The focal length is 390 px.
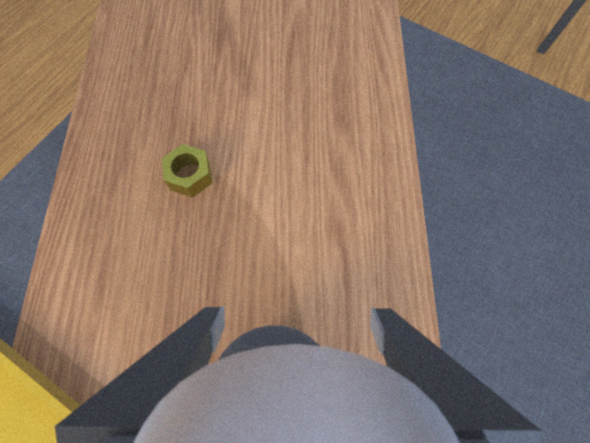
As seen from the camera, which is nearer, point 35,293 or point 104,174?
point 35,293

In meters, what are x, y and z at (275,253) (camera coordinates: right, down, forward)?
(-0.014, 0.023, 0.280)

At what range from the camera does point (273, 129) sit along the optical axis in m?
0.318

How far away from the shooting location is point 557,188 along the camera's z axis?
0.986 feet

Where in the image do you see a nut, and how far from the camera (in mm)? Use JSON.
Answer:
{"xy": [184, 160], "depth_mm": 298}

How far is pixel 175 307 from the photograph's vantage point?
0.871 ft

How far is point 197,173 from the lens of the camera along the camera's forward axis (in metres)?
0.284

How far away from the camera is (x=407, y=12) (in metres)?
1.602

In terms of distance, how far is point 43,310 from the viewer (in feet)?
0.867

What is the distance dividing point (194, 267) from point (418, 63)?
0.841 ft

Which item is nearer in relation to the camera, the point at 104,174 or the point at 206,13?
the point at 104,174

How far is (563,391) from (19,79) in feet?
5.962

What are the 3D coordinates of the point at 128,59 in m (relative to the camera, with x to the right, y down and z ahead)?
(-0.145, -0.141, 0.343)

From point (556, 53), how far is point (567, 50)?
49mm

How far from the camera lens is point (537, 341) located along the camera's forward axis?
0.260 meters

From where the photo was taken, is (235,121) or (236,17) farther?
(236,17)

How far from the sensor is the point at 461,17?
1593 millimetres

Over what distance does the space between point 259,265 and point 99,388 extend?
0.126 m
